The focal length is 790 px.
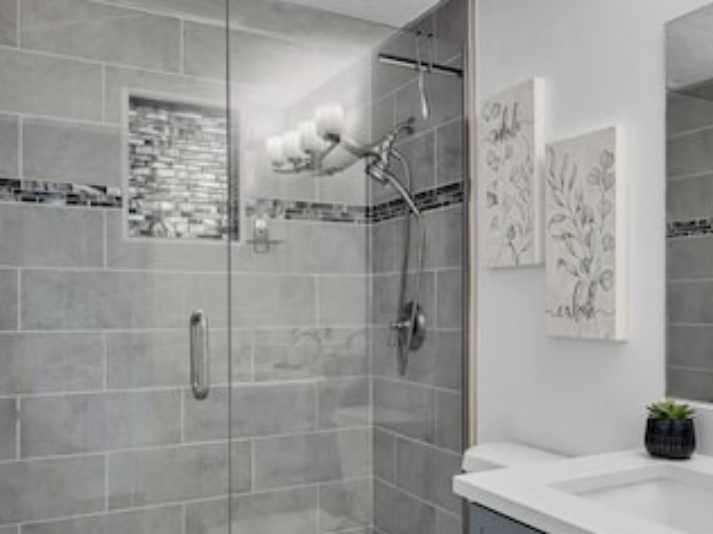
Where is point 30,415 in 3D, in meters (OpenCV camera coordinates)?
(-0.98, 0.45, 2.51)

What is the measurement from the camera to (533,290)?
2390 millimetres

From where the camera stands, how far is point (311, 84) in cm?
262

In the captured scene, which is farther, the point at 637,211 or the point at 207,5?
the point at 207,5

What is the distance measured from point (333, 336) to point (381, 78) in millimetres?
909

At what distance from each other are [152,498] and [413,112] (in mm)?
1547

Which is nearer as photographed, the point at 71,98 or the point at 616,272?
the point at 616,272

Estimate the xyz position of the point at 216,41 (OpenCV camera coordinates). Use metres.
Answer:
(-0.45, -0.73, 2.56)

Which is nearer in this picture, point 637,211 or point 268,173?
point 637,211

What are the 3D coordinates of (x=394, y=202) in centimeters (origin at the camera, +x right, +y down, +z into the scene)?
(14, -23, 273)

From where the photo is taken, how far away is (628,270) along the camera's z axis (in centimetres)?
198

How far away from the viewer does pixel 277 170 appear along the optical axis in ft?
8.46

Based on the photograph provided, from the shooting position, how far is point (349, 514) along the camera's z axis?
2.75 m

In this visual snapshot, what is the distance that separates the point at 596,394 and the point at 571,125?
0.75 metres

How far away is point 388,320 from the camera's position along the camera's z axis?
2761 millimetres

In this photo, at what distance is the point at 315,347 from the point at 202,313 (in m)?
0.39

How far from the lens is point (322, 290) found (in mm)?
2668

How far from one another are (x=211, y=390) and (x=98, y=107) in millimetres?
966

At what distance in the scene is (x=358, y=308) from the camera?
8.91 feet

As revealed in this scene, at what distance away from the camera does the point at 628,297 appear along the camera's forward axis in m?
1.98

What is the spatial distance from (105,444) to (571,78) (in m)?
1.83
